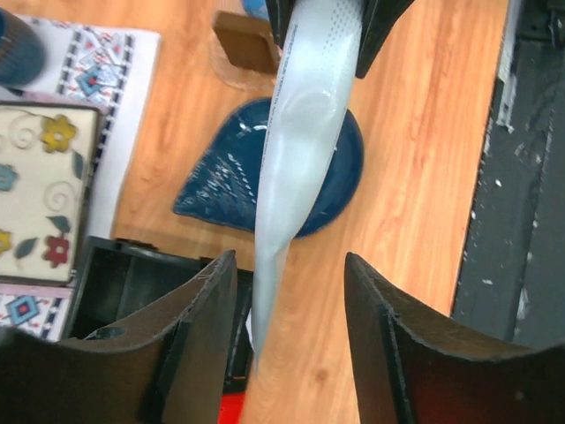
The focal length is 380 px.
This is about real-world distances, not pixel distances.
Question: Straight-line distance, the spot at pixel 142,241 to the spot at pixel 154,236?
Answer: Looks like 0.6 inches.

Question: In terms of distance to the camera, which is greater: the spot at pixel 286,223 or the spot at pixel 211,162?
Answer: The more distant is the spot at pixel 211,162.

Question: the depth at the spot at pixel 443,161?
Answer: Around 16.3 inches.

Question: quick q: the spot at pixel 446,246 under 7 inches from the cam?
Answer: nope

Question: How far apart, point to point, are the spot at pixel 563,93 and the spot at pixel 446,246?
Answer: Looks like 8.3 inches.

